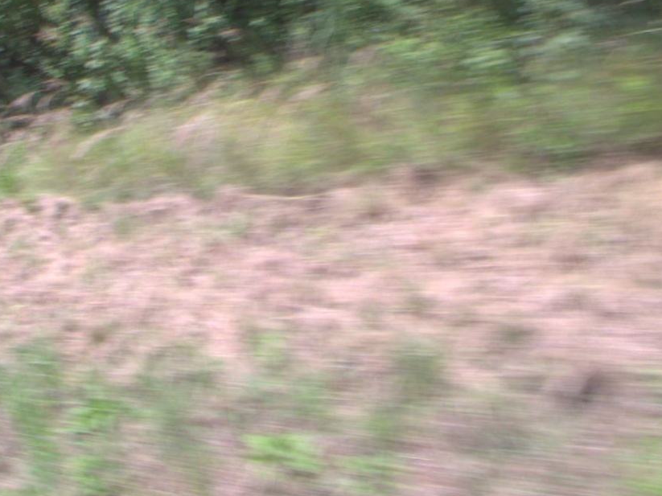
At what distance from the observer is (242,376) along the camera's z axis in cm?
303

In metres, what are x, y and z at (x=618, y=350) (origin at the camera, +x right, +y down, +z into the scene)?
(0.92, 0.32, 2.65)

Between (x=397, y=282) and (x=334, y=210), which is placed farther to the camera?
(x=334, y=210)

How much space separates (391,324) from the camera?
3082 mm

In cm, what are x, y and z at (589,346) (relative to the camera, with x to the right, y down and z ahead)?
(84, 31, 270)

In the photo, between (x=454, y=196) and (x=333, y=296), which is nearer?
(x=333, y=296)

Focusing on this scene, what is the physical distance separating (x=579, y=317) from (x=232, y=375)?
127cm

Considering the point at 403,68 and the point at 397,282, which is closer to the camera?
the point at 397,282

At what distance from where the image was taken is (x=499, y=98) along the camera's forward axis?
3.94 meters

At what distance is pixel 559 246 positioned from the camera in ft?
10.3

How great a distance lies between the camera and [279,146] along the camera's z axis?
4.04m

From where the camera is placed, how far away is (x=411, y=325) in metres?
3.00

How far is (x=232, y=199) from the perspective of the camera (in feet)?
13.7

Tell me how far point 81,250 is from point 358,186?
1.66 metres

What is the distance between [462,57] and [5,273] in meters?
2.84

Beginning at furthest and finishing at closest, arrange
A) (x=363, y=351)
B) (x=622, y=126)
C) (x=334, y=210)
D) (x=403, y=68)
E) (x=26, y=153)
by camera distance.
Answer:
(x=26, y=153) → (x=403, y=68) → (x=334, y=210) → (x=622, y=126) → (x=363, y=351)

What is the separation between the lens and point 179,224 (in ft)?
14.0

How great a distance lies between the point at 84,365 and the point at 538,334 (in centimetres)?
191

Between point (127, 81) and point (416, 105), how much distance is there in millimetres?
2666

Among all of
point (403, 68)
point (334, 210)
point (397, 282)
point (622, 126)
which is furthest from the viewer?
point (403, 68)

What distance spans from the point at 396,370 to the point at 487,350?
1.19 ft

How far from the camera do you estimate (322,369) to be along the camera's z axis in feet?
9.51

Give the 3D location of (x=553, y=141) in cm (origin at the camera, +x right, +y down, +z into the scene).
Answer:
(98, -45, 367)
